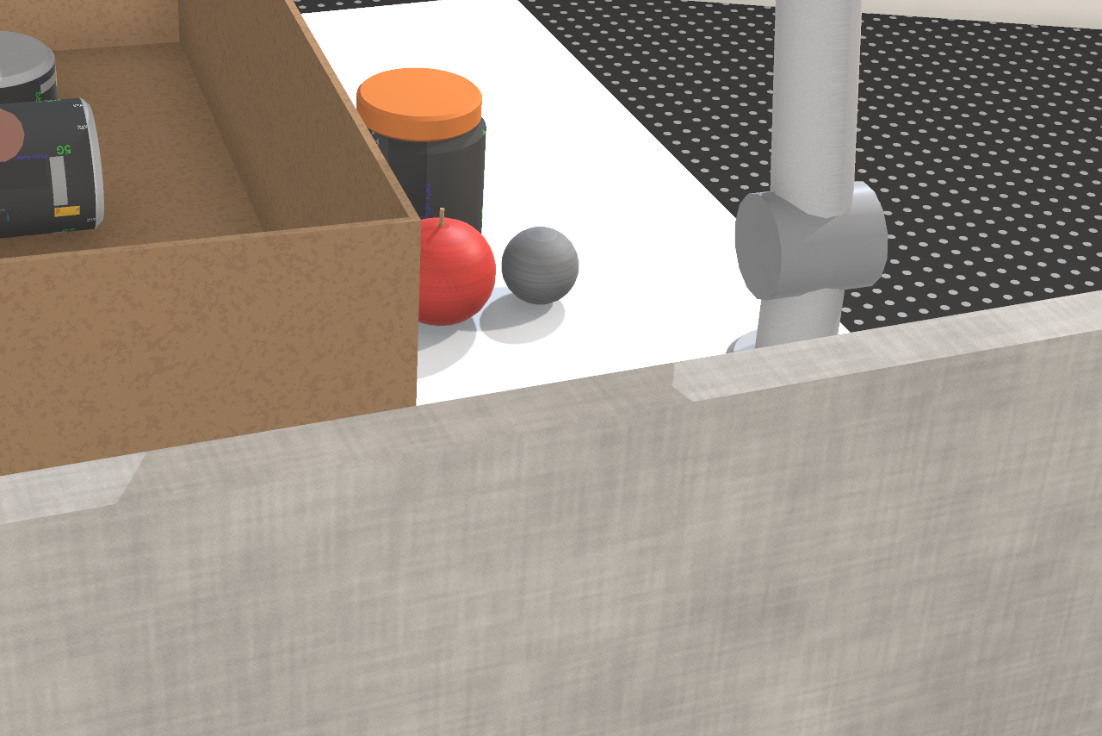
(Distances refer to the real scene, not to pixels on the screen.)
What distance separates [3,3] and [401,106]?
382 millimetres

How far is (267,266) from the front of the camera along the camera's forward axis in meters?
0.829

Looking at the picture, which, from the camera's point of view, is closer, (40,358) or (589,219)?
(40,358)

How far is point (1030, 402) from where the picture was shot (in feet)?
1.964

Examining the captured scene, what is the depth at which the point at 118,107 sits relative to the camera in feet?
4.290

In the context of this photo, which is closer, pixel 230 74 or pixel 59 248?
pixel 59 248

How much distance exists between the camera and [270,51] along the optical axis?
1089 millimetres

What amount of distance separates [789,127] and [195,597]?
0.515 metres

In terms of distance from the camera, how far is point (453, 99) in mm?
1121

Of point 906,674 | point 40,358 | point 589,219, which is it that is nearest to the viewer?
point 906,674

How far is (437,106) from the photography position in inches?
43.79

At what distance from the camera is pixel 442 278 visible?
1.068 m

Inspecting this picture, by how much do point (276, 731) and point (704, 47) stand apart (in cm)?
333.5

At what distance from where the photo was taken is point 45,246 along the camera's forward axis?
1147mm

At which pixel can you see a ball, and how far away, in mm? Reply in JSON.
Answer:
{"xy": [540, 265], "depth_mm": 1101}

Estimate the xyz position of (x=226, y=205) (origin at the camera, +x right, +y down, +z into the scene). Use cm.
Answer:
(-19.1, -9.6, 120.1)

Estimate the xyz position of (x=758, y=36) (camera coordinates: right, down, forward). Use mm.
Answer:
(393, -626, 3855)

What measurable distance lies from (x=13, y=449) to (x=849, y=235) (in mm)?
399
